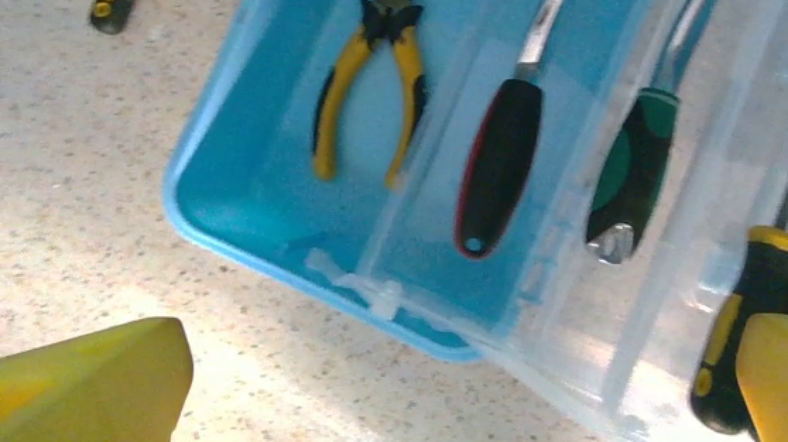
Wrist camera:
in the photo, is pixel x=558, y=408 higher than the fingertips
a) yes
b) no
b
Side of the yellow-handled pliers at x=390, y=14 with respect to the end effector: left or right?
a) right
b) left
b
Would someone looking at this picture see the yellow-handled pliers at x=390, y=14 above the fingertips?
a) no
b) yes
b
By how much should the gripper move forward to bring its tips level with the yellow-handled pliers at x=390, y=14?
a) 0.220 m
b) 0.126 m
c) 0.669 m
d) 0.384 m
a
